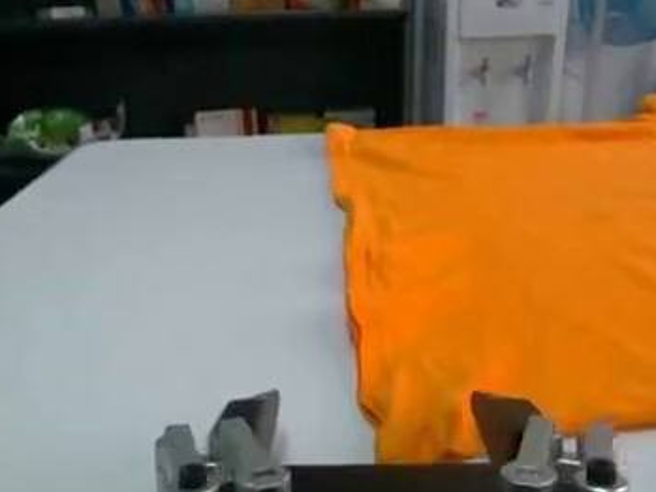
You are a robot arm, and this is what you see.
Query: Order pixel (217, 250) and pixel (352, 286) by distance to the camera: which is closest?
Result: Pixel (352, 286)
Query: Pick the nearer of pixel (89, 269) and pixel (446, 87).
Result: Pixel (89, 269)
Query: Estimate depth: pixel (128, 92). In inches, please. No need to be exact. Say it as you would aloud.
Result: Seventy-two inches
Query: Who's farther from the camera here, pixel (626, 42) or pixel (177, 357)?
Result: Pixel (626, 42)
